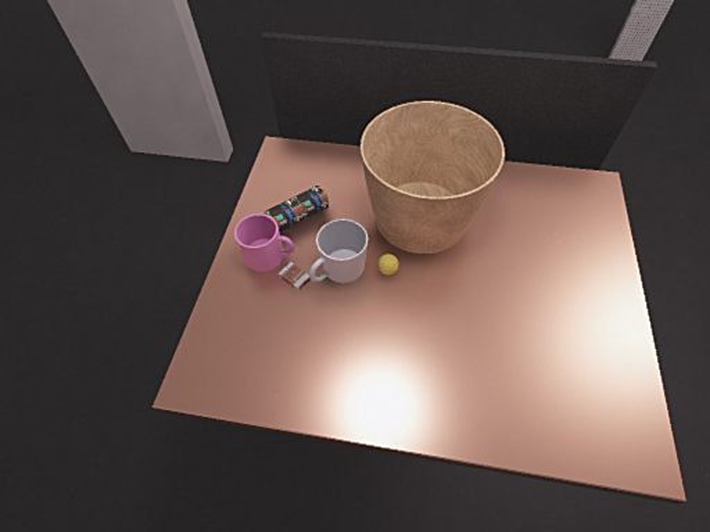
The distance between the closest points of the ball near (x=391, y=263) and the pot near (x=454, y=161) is 3.3 centimetres.
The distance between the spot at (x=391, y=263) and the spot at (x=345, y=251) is 10.9 centimetres.
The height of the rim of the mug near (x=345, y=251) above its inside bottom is 8.4 centimetres.
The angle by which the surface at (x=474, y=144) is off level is 82 degrees.
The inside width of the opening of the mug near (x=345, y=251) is 8.9 centimetres.
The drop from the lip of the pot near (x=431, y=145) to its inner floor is 18.7 centimetres.
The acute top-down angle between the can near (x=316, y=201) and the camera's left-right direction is 34 degrees.
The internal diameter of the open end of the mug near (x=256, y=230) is 7.5 centimetres.
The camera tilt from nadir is 34 degrees.
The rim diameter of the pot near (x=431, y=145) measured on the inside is 24.5 centimetres.
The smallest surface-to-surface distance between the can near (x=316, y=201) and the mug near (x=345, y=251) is 9.0 centimetres.
